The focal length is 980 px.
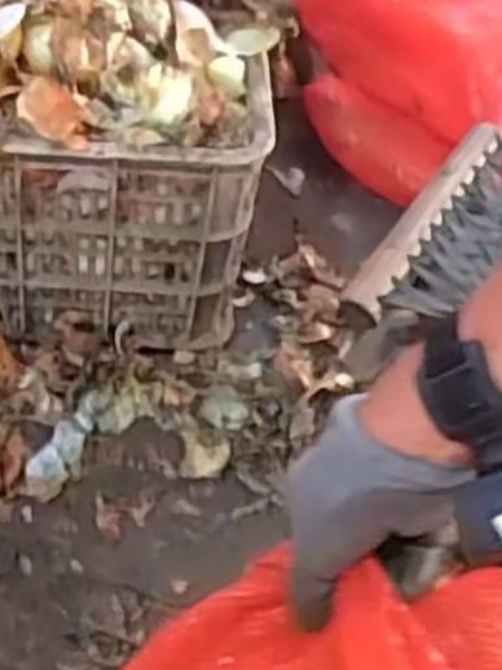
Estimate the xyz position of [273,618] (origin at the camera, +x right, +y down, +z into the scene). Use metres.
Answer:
(0.011, 0.147, 0.522)

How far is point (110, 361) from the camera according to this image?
3.146 feet

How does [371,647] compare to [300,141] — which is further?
[300,141]

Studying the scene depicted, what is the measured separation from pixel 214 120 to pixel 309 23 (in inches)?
22.77

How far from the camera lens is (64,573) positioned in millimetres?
859

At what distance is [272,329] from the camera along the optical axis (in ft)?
3.453

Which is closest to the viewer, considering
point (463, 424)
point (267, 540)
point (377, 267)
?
point (463, 424)

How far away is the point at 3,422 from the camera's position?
0.935 meters

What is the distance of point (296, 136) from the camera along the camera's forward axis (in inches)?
48.65

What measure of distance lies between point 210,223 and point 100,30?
0.193m

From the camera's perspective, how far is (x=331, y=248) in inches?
44.68

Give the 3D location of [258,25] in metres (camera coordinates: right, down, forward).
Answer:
(0.006, -0.288, 0.902)

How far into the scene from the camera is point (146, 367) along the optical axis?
971 mm

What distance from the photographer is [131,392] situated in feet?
3.167

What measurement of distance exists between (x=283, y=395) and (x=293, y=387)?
12mm

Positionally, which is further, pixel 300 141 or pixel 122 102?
pixel 300 141

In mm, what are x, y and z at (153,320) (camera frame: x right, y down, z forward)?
(-99, -15, 986)

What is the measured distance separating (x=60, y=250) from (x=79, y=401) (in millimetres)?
154

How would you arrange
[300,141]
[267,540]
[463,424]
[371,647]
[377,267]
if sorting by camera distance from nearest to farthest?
[463,424] → [371,647] → [377,267] → [267,540] → [300,141]

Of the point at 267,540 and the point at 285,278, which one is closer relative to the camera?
the point at 267,540

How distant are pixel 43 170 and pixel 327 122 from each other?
51.1 centimetres

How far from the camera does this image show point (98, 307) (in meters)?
0.967

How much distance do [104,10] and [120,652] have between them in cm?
54.6
